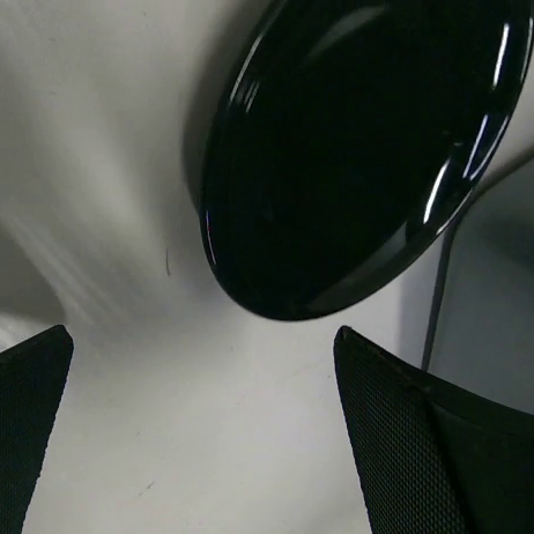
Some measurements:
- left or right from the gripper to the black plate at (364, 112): Right.
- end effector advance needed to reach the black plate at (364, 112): 2.3 inches.
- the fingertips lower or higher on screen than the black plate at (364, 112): Lower.
